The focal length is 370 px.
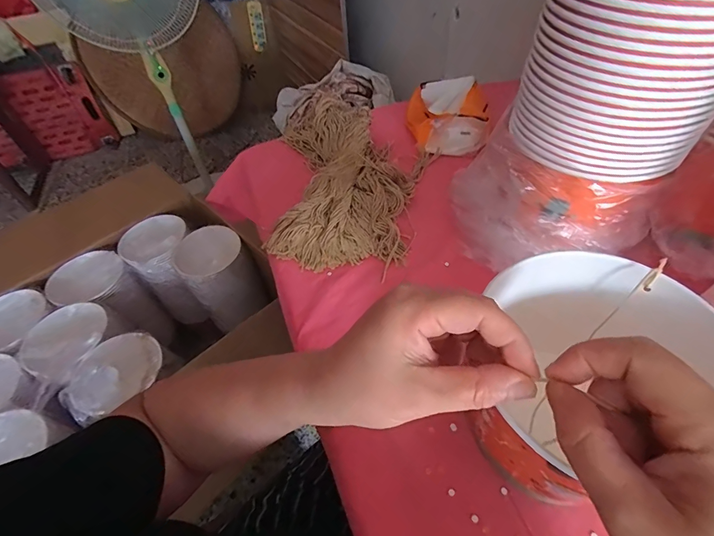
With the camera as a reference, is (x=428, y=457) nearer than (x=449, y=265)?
Yes

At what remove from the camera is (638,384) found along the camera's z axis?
13.8 centimetres

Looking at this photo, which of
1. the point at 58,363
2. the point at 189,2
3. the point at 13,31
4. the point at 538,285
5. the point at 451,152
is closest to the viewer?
the point at 538,285

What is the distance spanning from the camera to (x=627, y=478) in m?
0.135

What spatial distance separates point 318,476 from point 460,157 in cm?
49.7

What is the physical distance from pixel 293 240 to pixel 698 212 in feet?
1.541

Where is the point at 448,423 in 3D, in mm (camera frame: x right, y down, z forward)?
(83, 139, 337)

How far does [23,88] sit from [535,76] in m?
2.286

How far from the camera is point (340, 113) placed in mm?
607

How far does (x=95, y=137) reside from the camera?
2.146m

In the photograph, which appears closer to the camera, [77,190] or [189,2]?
[189,2]

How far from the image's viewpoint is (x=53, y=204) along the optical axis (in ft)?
6.383

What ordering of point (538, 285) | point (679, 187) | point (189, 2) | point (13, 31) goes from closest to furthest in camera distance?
point (538, 285) → point (679, 187) → point (189, 2) → point (13, 31)

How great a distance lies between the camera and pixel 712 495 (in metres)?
0.117

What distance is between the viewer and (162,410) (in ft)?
0.940

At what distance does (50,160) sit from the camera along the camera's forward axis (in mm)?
2128

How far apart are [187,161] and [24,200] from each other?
83.9 centimetres

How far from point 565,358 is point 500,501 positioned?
0.658 ft

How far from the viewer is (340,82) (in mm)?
1124

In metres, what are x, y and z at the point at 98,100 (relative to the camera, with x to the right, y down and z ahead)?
(-1.405, -0.916, 2.035)

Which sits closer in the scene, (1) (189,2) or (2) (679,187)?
(2) (679,187)

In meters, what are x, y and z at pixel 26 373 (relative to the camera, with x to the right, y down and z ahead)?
(-0.650, 0.205, 0.752)
